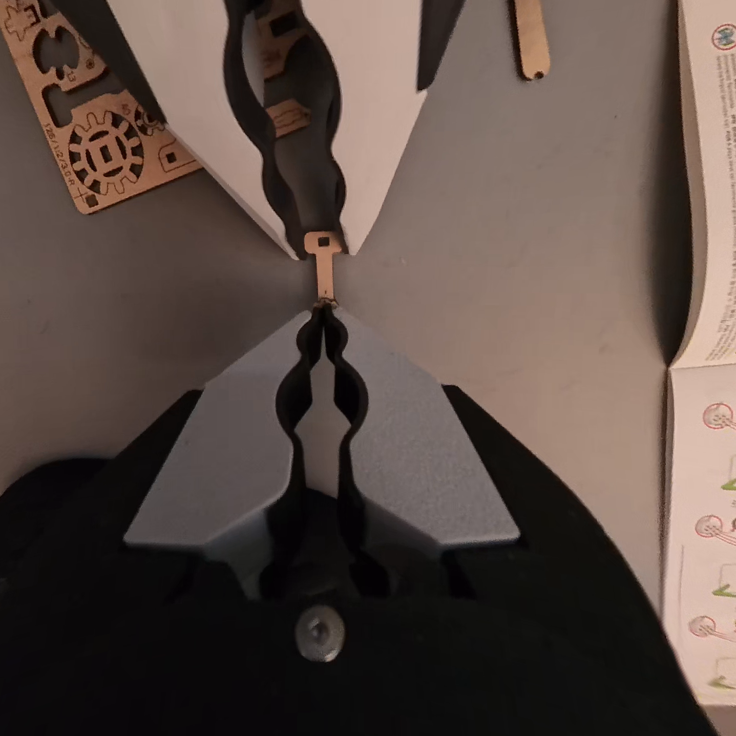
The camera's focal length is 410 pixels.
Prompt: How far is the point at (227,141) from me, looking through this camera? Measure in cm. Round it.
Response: 10 cm

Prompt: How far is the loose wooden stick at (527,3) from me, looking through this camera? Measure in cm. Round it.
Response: 13 cm

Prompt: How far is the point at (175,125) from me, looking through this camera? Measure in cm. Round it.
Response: 10 cm

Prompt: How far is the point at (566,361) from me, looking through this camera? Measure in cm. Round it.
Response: 17 cm

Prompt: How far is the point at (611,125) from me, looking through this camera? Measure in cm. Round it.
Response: 15 cm

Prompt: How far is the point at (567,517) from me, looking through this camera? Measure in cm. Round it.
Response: 7 cm

